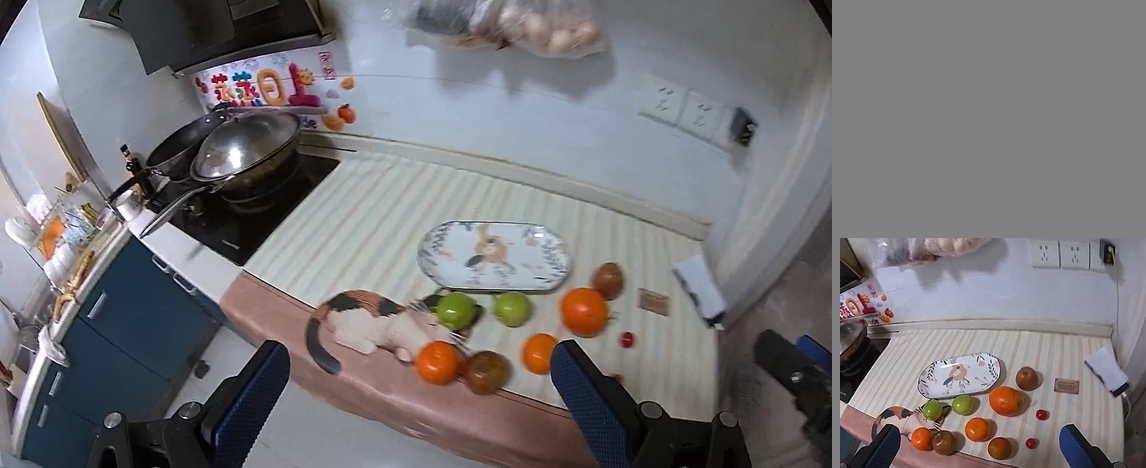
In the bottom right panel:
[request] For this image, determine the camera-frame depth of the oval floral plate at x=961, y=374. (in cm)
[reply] Its depth is about 62.6 cm.
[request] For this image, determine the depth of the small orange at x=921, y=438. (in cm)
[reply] Its depth is about 46.2 cm.
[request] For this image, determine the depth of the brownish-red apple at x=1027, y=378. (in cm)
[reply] Its depth is about 49.7 cm.
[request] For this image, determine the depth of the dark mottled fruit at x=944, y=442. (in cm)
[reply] Its depth is about 43.7 cm.
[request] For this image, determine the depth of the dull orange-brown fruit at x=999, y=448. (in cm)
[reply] Its depth is about 40.0 cm.
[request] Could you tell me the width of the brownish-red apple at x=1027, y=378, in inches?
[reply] The brownish-red apple at x=1027, y=378: about 2.6 in.
